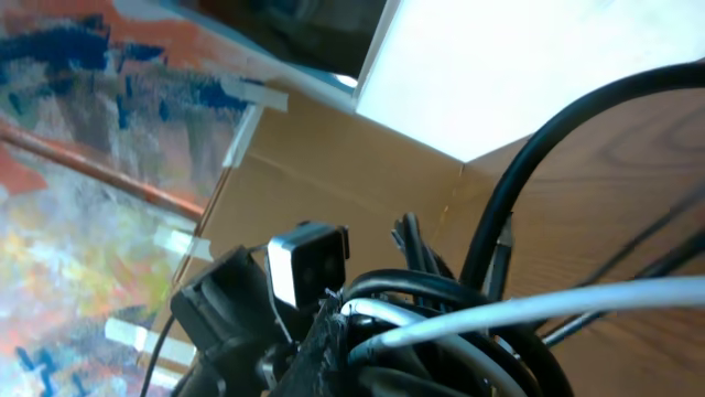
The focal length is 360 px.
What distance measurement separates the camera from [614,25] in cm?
42.8

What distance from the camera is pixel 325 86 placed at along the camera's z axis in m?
1.022

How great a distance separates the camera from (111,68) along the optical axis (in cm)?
95.1

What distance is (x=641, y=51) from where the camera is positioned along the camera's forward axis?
1.459ft

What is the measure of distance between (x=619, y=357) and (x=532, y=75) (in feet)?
1.362

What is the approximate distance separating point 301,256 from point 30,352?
1030 mm

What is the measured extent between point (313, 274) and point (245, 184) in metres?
0.792

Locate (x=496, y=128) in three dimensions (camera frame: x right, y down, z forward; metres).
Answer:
(0.321, -0.148, 0.778)

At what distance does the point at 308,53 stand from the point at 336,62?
8.6 centimetres

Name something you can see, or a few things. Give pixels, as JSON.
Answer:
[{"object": "white cable", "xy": [519, 304]}]

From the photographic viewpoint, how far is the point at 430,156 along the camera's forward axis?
103.0 cm

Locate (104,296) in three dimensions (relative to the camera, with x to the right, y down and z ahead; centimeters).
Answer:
(-61.3, 24.9, 88.5)

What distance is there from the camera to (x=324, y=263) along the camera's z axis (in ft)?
0.717

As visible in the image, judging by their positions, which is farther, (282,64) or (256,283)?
(282,64)

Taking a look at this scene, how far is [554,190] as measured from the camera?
0.583m

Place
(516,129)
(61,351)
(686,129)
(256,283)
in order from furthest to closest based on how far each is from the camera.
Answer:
(61,351), (516,129), (686,129), (256,283)

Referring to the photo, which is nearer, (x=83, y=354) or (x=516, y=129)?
(x=516, y=129)

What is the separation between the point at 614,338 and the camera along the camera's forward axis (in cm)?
37.9
